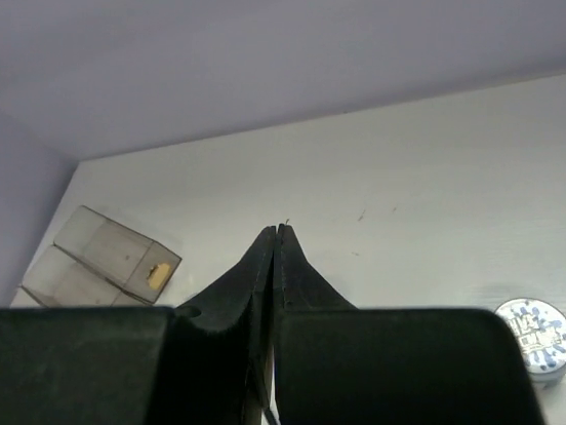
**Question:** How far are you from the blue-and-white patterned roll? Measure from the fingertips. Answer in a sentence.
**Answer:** Measured from the fingertips, the blue-and-white patterned roll is 0.294 meters away.

